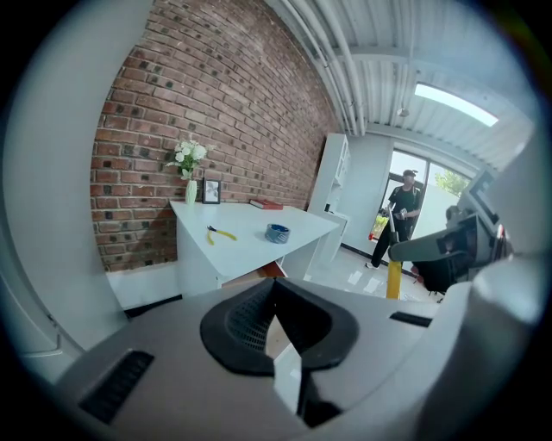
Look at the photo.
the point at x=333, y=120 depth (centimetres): 178.5
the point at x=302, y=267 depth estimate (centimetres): 104.5
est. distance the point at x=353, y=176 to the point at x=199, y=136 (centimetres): 300.0
